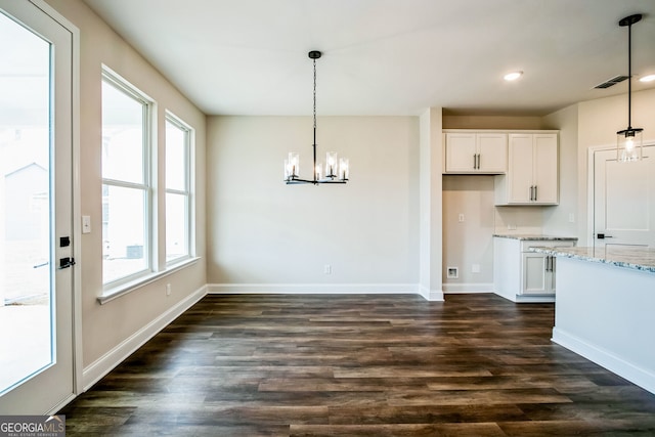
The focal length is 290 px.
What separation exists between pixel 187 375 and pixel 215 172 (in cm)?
308

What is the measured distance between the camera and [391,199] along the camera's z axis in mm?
4570

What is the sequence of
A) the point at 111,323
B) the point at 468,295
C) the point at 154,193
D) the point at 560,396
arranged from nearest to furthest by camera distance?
the point at 560,396 → the point at 111,323 → the point at 154,193 → the point at 468,295

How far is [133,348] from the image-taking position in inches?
104

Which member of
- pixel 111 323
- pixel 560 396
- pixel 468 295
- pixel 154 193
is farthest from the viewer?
pixel 468 295

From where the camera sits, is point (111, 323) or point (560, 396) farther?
point (111, 323)

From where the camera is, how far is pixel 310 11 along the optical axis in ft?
7.18

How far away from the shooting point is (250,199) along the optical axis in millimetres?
4555

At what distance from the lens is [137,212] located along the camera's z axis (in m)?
2.92

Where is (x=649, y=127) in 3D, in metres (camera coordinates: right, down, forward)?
(3.99, -1.13, 3.55)

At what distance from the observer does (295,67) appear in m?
3.01

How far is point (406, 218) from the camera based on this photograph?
4.57m

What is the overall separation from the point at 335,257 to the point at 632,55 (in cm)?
402

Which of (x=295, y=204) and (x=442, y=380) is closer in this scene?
(x=442, y=380)

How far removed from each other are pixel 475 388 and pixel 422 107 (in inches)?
140

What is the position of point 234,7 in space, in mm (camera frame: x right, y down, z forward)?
(-690, -1571, 2139)

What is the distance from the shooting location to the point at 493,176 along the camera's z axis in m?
4.55

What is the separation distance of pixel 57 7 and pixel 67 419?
103 inches

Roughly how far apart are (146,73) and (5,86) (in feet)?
5.06

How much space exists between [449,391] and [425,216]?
8.81 ft

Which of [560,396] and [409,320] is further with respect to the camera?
[409,320]

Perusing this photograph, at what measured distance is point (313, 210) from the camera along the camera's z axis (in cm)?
457

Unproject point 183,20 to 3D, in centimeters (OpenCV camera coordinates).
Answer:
(-115, -158, 229)
